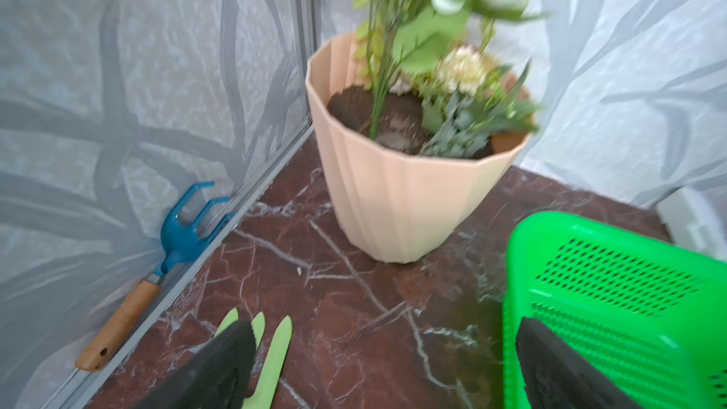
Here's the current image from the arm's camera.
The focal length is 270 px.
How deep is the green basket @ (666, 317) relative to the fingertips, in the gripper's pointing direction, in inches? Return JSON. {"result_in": 5}
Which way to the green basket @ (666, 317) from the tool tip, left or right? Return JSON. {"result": "right"}
